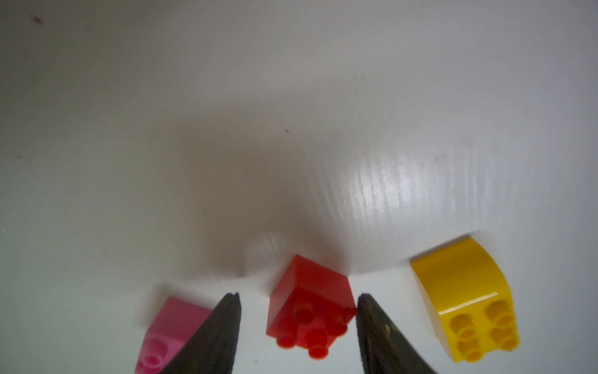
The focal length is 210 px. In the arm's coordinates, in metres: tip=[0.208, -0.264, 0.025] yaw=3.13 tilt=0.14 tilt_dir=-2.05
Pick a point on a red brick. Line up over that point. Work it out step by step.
Red brick: at (310, 308)
Going straight down, the gripper lands at: (298, 304)
Offset right in the image ≈ 0.005 m
Offset up in the image ≈ 0.009 m
Image right, in the arm's axes = (cos(yaw), sin(yaw)) = (cos(3.13), sin(3.13)) = (-1.000, 0.012)
Image up, in the arm's axes = (-sin(yaw), cos(yaw)) = (-0.012, -1.000)
Move = offset right × image right + offset up × image up = 0.005 × (-1.000, 0.012) + 0.009 × (-0.012, -1.000) = (-0.005, -0.009) m
New position = tip + move = (0.208, -0.264) + (-0.005, -0.009) = (0.203, -0.273) m
Distance to move = √((-0.005)² + (-0.009)²) = 0.010 m
Lined up before the move (within 0.02 m)? 0.010 < 0.02, so yes
